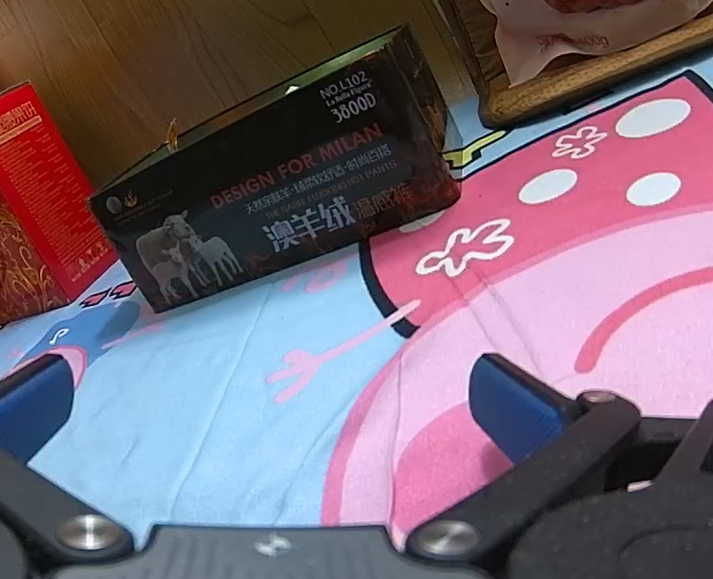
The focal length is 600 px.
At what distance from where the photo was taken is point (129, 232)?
31.3 centimetres

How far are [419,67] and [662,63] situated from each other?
13.6 cm

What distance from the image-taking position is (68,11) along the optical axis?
0.447 metres

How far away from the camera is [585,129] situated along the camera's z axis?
10.70 inches

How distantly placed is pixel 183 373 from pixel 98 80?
34.5 cm

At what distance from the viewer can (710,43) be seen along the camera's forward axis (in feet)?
0.876

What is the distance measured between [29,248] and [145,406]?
277 millimetres

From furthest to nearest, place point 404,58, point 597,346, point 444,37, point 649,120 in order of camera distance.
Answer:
1. point 444,37
2. point 404,58
3. point 649,120
4. point 597,346

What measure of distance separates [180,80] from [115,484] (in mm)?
359

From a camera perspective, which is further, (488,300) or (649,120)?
(649,120)

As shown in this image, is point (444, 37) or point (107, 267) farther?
point (107, 267)

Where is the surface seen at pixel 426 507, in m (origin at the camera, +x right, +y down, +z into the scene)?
(0.018, 0.052, 0.138)

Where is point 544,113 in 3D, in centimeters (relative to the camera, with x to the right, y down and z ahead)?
(10.6, -9.4, 31.6)

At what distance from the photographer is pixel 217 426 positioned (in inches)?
8.36

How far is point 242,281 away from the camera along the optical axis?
31.5cm

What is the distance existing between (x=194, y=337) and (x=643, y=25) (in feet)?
1.016

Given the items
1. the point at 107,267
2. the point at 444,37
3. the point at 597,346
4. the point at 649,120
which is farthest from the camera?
the point at 107,267

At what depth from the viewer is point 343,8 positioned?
40.5 cm

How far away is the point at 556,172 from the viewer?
0.249 metres

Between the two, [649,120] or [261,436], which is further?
[649,120]

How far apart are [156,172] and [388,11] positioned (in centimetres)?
21.7

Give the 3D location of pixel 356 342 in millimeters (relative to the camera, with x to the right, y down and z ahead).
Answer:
(0, 19, 217)

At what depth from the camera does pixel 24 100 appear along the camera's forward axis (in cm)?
45.4
